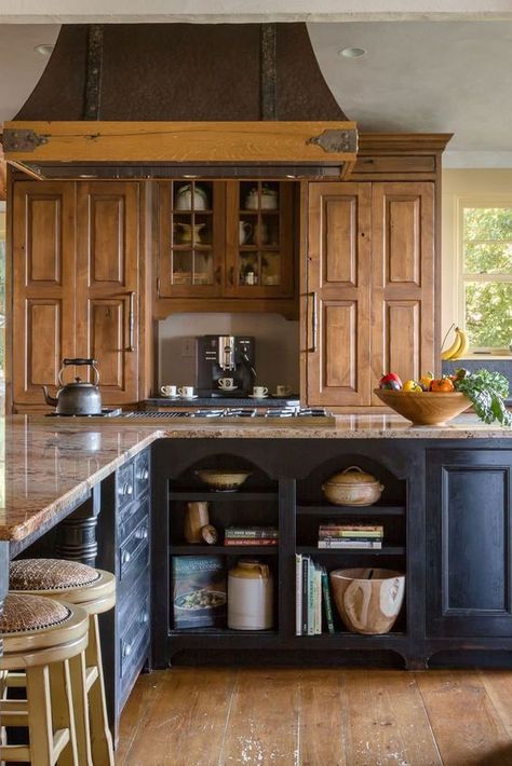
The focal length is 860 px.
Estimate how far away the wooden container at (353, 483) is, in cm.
323.6
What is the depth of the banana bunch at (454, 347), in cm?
478.5
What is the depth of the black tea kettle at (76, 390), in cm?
359.4
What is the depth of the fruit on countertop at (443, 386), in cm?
329.3
